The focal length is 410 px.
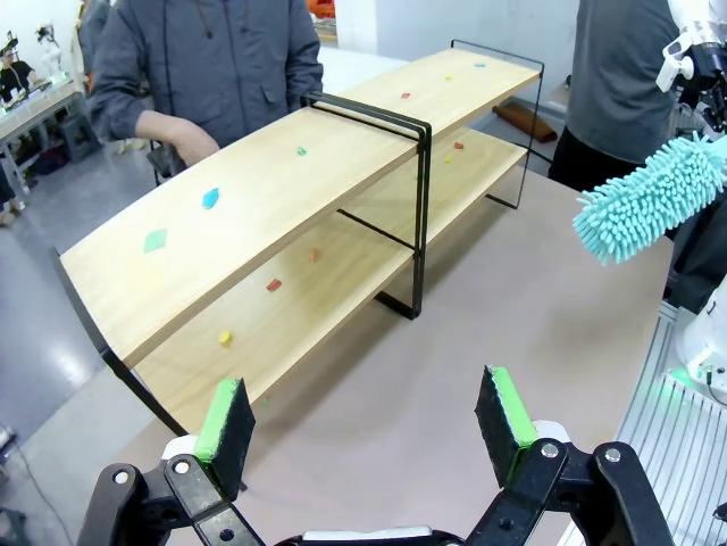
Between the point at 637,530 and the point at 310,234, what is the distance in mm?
605

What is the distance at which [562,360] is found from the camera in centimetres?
63.5

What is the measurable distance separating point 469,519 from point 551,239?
0.607 m

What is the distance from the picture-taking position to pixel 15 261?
221.5 centimetres

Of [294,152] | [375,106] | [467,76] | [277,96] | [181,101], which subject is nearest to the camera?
[294,152]

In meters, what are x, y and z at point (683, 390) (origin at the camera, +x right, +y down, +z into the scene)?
(0.719, 0.250, 0.701)

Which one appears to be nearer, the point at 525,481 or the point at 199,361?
the point at 525,481

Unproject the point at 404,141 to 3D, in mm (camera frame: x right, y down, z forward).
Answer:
(49, -162, 468)

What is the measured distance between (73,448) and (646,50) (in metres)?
2.328

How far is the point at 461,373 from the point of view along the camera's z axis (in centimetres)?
63.6

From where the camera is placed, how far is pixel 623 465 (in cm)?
8.1

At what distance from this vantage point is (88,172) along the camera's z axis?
2.971m

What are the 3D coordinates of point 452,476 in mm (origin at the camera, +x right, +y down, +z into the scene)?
(125, 275, 522)

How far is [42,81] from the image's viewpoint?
7.959ft

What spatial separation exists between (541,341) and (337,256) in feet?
1.241

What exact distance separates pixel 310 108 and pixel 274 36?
37.4cm

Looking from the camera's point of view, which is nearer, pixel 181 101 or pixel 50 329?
pixel 181 101

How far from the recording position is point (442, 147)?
2.643ft

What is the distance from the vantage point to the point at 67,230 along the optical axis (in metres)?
2.402

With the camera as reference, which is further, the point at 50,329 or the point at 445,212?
the point at 50,329

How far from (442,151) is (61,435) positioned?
1.808 meters

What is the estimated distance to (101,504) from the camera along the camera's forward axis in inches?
2.93

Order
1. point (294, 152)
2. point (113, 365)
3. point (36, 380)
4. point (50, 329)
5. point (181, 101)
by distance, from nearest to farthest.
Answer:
point (113, 365), point (294, 152), point (181, 101), point (36, 380), point (50, 329)
